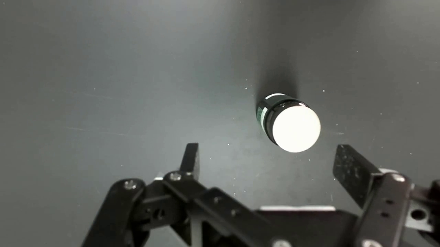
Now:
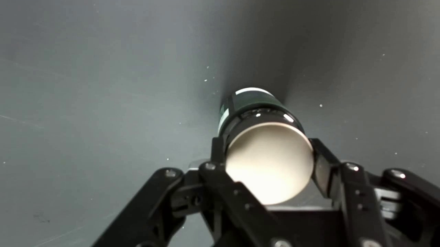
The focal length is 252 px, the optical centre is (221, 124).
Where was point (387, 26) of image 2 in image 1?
[355, 33]
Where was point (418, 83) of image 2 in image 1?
[384, 64]
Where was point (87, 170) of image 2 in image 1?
[176, 161]
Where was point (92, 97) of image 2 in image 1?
[175, 112]
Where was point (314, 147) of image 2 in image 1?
on the gripper
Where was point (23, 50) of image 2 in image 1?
[130, 90]
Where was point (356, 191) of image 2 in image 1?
on the gripper
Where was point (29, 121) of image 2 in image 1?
[136, 134]
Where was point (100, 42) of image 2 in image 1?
[177, 76]
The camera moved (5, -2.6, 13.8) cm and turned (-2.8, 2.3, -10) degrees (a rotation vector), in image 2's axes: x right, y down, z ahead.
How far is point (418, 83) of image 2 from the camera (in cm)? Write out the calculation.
In image 1: (384, 64)
Lens distortion: small
Without the rotation = (384, 64) rotated by (2.8, -2.3, 10) degrees = (380, 81)
Disparity in x = 380 − 418 = -38 px
Pixels from centre = 380 − 221 = 159 px
Depth = (focal length × move right − pixels from centre × move ahead) ÷ disparity = (252 × 5 − 159 × 13.8) ÷ (-38) = (1260 − 2194.2) ÷ (-38) = -934.2 ÷ (-38) = 24.6 cm
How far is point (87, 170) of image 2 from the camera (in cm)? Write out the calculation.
In image 1: (176, 161)
Lens distortion: small
Without the rotation = (176, 161) rotated by (2.8, -2.3, 10) degrees = (161, 140)
Disparity in x = 161 − 87 = 74 px
Pixels from centre = 161 − 221 = -60 px
Depth = (focal length × move right − pixels from centre × move ahead) ÷ disparity = (252 × 5 − (-60) × 13.8) ÷ 74 = (1260 − (-828)) ÷ 74 = 2088 ÷ 74 = 28.2 cm
